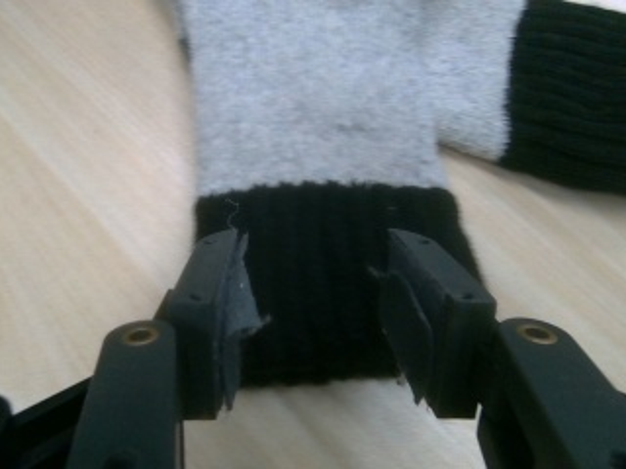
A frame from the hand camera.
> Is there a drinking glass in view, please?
No, there is no drinking glass in view.
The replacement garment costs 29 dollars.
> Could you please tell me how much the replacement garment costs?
29 dollars
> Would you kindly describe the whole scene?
A grey knitted item with black ribbed ends lies on a pale wood-grain surface. Two dark gripper fingers reach in from the bottom of the view, one on either side of a black ribbed end.
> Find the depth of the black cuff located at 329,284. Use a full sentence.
In camera coordinates, the black cuff located at 329,284 has a depth of 0.119 meters.
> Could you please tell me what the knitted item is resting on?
It is resting on a light surface with a wood-grain look.
